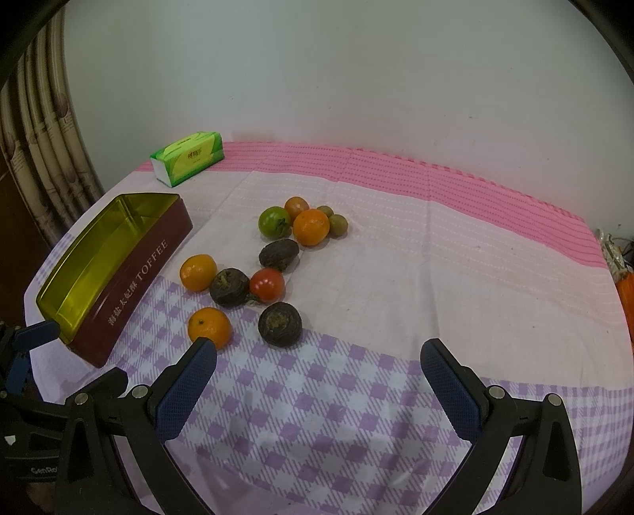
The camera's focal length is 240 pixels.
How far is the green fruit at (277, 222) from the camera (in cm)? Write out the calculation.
True size ≈ 3.7 cm
Opposite edges: (258, 227), (290, 219)
Size in pixels = √((290 - 258)² + (227 - 219)²) = 33 px
Distance = focal length × true size / size in pixels = 240 × 3.7 / 33 = 26.9 cm
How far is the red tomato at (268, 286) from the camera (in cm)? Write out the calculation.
True size ≈ 3.2 cm
Opposite edges: (249, 286), (285, 286)
Size in pixels = 285 - 249 = 36 px
Distance = focal length × true size / size in pixels = 240 × 3.2 / 36 = 21.3 cm
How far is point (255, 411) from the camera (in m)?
0.156
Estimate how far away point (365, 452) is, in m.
0.135
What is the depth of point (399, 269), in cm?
24.3
